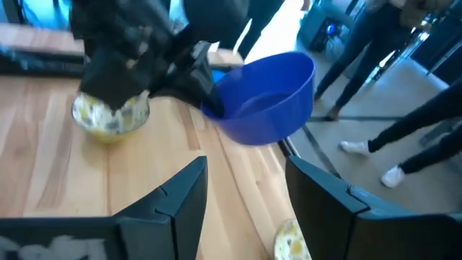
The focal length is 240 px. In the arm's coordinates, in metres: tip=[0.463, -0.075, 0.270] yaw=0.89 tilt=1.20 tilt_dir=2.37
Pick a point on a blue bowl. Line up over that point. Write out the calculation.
Blue bowl: at (265, 89)
Going straight down, the gripper lands: below the image
Offset right in the image ≈ 0.048 m
Offset up in the image ≈ 0.175 m
Image right, in the arm's axes = (cos(yaw), sin(yaw)) = (cos(0.89), sin(0.89)) = (0.629, 0.777)
Image up, in the arm's axes = (-sin(yaw), cos(yaw)) = (-0.777, 0.629)
Move = offset right * image right + offset up * image up = 0.048 * (0.629, 0.777) + 0.175 * (-0.777, 0.629) = (-0.106, 0.147) m
Goal = tip + move = (0.463, -0.075) + (-0.106, 0.147) = (0.357, 0.072) m
Length of the move = sqrt((-0.106)^2 + 0.147^2) = 0.181 m
Lined up before the move (within 0.02 m)? 0.181 >= 0.02, so no
